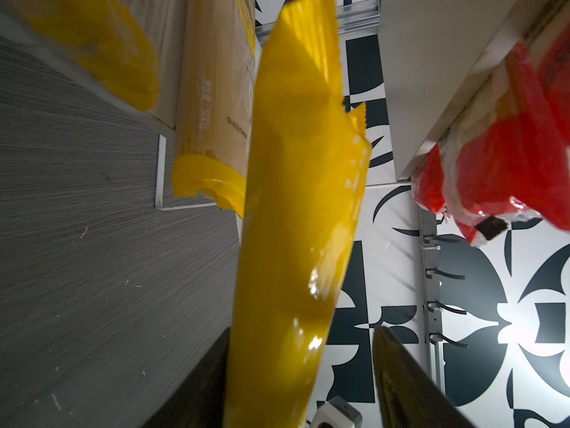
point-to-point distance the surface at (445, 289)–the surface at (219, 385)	0.64 m
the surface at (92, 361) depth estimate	0.26 m
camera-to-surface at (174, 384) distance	0.36 m
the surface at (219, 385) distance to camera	0.08 m
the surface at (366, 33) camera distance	0.51 m
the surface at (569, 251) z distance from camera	0.48 m
